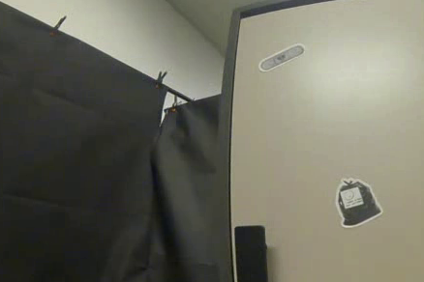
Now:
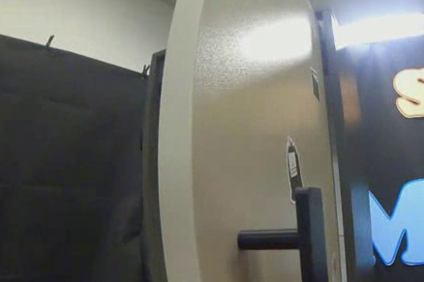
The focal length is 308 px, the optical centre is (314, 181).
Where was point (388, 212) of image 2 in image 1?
out of view
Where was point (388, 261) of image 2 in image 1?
out of view
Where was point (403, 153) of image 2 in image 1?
out of view
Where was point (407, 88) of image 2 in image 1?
out of view
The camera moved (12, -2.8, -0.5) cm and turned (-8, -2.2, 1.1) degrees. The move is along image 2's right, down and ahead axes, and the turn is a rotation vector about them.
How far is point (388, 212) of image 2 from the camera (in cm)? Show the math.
In image 1: out of view, so can't triangulate
Depth ≈ 94.9 cm
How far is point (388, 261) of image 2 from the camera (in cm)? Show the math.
In image 1: out of view, so can't triangulate
Depth ≈ 92.1 cm
